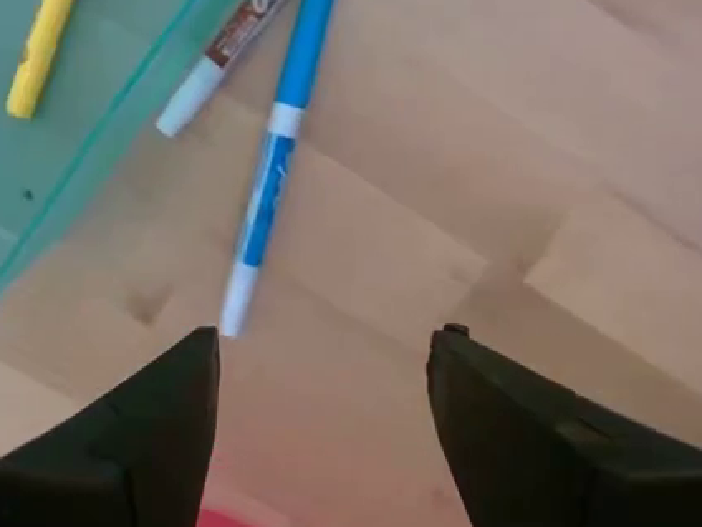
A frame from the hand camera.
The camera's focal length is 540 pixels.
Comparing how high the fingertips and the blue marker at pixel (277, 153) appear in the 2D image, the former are lower.
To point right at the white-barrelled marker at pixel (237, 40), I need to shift 3 cm to the left and 6 cm up.
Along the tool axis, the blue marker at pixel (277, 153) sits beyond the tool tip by 10 cm.
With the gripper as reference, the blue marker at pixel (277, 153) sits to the left.
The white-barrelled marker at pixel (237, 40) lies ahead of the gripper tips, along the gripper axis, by 11 cm.
